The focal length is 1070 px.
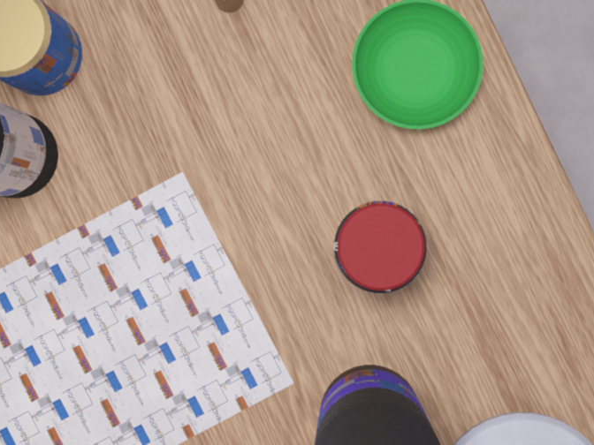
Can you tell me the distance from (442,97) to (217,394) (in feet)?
1.070

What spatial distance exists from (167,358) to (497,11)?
3.104ft

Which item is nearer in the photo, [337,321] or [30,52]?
[30,52]

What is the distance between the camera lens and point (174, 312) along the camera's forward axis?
0.942 meters

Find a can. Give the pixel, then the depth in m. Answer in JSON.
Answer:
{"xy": [20, 44], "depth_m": 0.842}

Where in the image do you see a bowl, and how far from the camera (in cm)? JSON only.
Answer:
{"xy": [417, 64], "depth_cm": 93.4}

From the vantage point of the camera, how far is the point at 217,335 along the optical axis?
93.9 centimetres

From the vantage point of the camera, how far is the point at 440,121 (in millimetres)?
904

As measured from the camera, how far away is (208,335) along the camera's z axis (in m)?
0.940

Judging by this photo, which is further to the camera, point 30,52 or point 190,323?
point 190,323

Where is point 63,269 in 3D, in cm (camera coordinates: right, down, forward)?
(-20.6, 4.2, 94.7)

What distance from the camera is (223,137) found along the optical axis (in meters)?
0.944

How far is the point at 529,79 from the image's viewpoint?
1.652 metres

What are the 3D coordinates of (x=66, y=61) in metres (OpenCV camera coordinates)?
(-0.194, -0.136, 0.905)

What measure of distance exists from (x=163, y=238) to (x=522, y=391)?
0.341 m

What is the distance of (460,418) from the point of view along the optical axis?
92.8cm

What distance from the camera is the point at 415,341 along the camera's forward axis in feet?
3.057

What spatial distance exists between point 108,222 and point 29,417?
184 mm

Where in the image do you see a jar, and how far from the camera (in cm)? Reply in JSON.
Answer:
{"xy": [380, 246], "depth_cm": 79.5}
